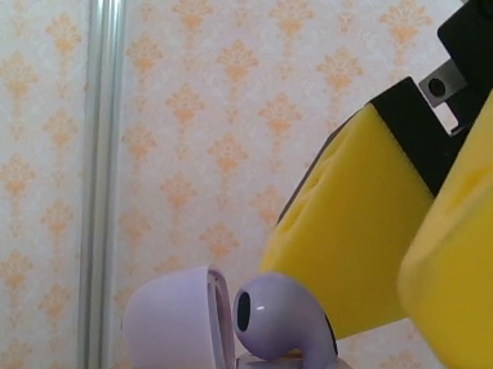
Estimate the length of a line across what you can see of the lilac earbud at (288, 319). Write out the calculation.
Real size ~ 1.2 cm
Endpoints: (278, 357), (299, 284)
Size in pixels = sqrt((299 - 278)**2 + (357 - 284)**2) = 76 px
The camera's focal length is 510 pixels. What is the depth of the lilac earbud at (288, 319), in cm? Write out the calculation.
Depth = focal length * real size / size in pixels = 510 * 1.2 / 76 = 8.1 cm
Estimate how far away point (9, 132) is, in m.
0.612
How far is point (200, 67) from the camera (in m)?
0.687
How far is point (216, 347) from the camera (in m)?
0.072
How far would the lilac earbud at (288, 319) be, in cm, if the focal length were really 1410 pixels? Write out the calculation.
Depth = focal length * real size / size in pixels = 1410 * 1.2 / 76 = 22.3 cm
